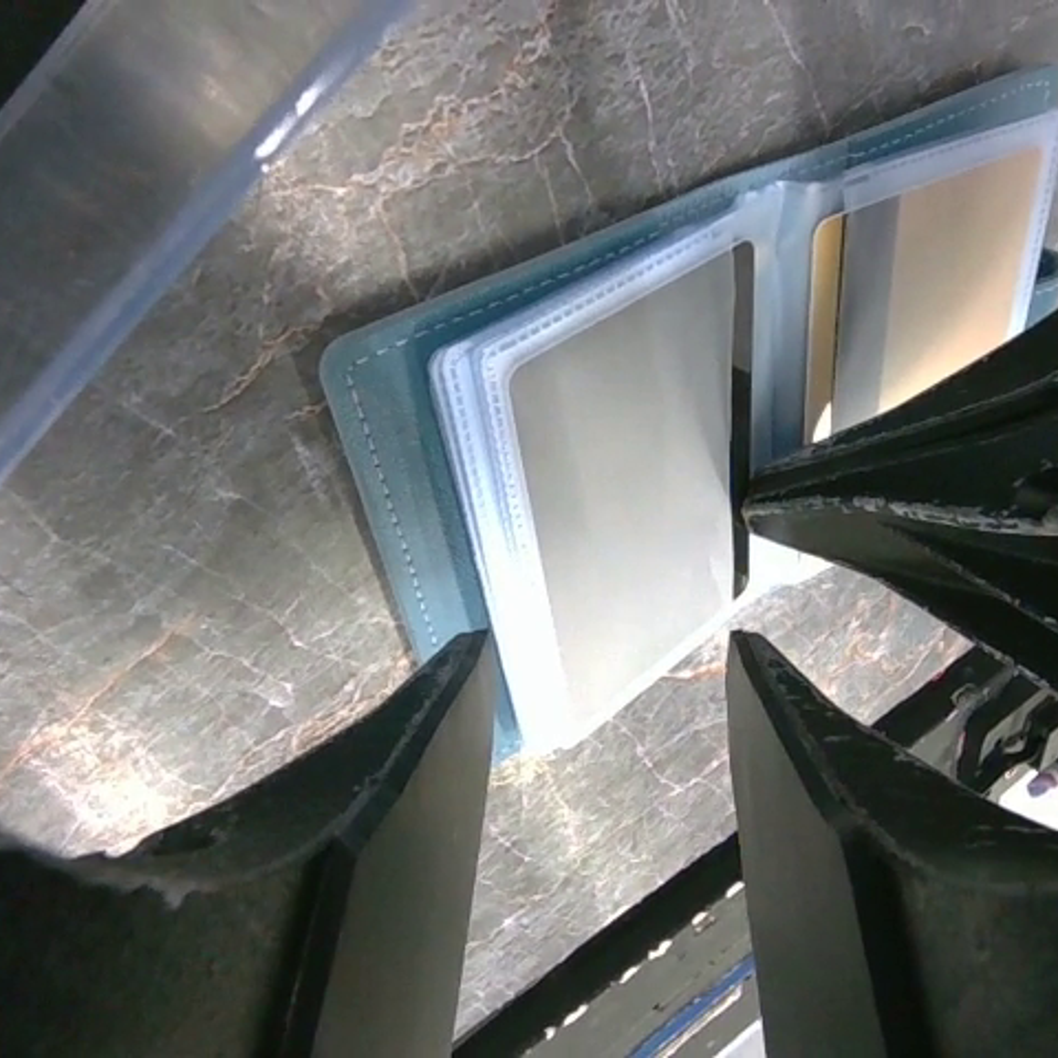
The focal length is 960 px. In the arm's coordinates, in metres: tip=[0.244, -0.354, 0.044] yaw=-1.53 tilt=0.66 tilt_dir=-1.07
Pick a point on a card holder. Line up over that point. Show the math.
Card holder: at (545, 402)
Going straight down, the gripper lands at: (532, 578)
Gap right in the image: about 0.004 m
Gap up in the image: about 0.033 m
Image right, in the arm's axes = (cos(yaw), sin(yaw)) = (cos(-1.53), sin(-1.53)) = (0.041, -0.999)
Image up, in the arm's axes = (-sin(yaw), cos(yaw)) = (0.999, 0.041)
Move = gap right * image right + gap up * image up = 0.004 * (0.041, -0.999) + 0.033 * (0.999, 0.041) = (0.033, -0.003) m
Goal = tip + move = (0.244, -0.354) + (0.033, -0.003) = (0.277, -0.357) m
Length of the move = sqrt(0.033^2 + (-0.003)^2) = 0.033 m
Lined up before the move (within 0.02 m)? 0.033 >= 0.02, so no
